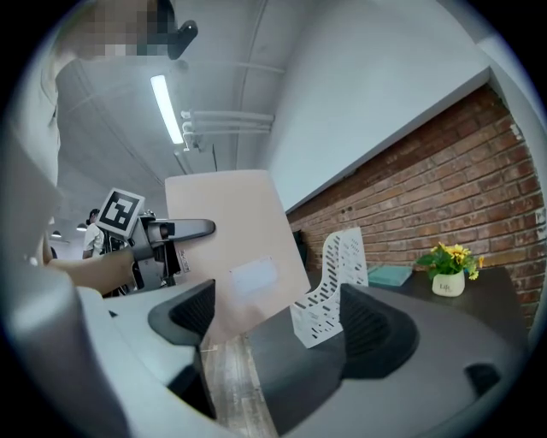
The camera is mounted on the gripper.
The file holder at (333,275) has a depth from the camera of 0.399 m.
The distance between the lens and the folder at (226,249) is 0.229 m.
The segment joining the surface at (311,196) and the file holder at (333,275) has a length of 0.898 m.
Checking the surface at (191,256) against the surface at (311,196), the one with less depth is the surface at (191,256).
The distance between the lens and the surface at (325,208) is 1.130 m.
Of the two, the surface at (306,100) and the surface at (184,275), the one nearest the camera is the surface at (184,275).
